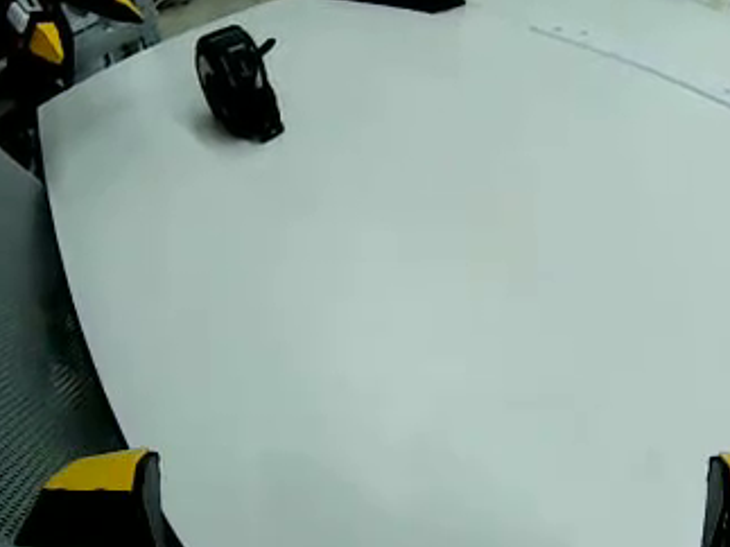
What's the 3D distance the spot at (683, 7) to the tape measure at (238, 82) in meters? Around 0.699 m.
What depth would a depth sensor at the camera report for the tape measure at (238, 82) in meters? Roughly 0.368 m.
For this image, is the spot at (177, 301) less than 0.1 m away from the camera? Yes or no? no
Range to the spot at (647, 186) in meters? Approximately 0.292 m.
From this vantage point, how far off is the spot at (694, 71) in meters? 0.407 m or so.
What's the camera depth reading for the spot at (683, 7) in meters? The depth is 0.559 m.
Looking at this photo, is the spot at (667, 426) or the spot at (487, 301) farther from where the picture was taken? Probably the spot at (487, 301).
